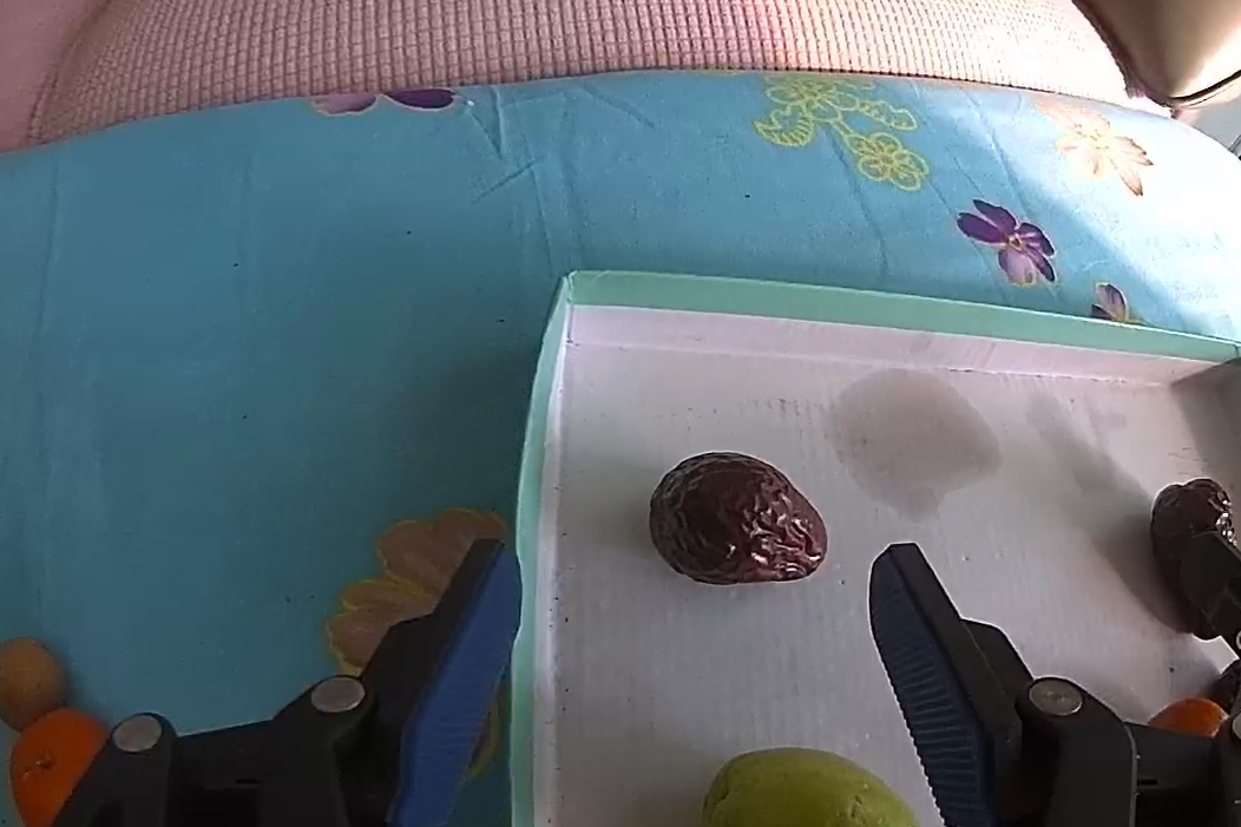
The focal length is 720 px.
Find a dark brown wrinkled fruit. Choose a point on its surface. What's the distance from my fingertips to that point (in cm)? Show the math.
Where the fingertips would meet: at (687, 550), depth ≈ 13.1 cm
Dark brown wrinkled fruit: at (731, 518), depth ≈ 16.2 cm
Forward = object depth − fingertip depth = 16.2 − 13.1 = 3.1 cm
Right of the fingertips ≈ 1.0 cm
Down from the fingertips ≈ 0.1 cm
Straight-line distance = √(forward² + right² + down²) = √(3.1² + 1.0² + 0.1²) = 3.3 cm
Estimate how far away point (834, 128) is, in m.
0.300
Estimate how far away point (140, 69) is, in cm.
26.9
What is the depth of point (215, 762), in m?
0.064
